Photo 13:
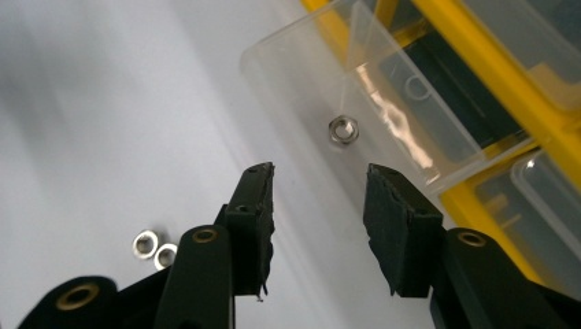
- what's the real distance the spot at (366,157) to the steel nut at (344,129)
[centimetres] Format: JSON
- {"result_cm": 3.1}
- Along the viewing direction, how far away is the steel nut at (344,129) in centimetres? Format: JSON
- {"result_cm": 25.5}
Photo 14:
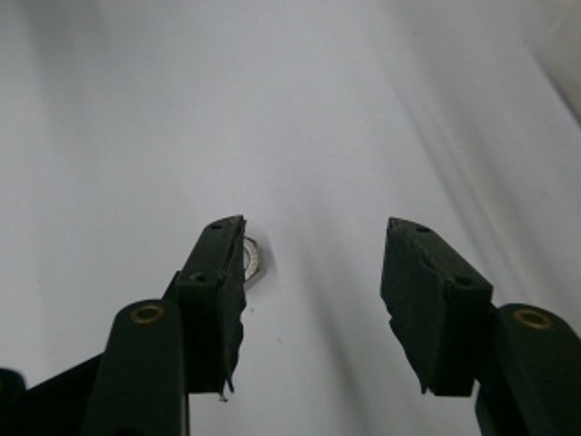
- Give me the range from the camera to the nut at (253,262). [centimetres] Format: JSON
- {"result_cm": 16.2}
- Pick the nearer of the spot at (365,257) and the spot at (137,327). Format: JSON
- {"result": "spot at (137,327)"}
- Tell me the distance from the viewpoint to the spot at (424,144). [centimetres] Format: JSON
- {"result_cm": 17.4}
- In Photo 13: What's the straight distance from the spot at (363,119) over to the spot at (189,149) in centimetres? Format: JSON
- {"result_cm": 15.5}
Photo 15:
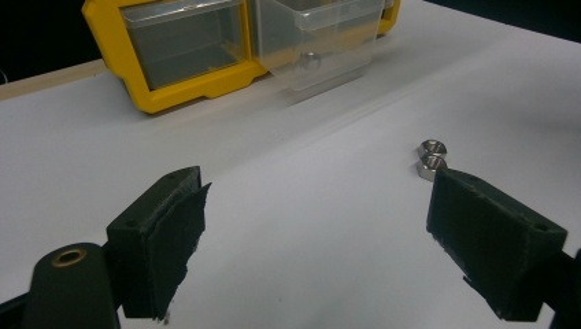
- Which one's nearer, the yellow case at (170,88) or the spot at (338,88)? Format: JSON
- {"result": "yellow case at (170,88)"}
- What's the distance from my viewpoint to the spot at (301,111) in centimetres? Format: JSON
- {"result_cm": 33.2}
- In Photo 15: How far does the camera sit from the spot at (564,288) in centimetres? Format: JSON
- {"result_cm": 6.3}
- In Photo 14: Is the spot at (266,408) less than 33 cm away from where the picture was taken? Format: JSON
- {"result": true}
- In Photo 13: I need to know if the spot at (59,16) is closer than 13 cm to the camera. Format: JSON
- {"result": false}
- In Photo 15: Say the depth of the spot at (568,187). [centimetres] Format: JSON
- {"result_cm": 26.1}
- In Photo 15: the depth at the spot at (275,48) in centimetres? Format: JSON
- {"result_cm": 30.1}
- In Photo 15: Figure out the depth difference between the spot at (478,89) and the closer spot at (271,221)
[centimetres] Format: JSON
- {"result_cm": 13.5}
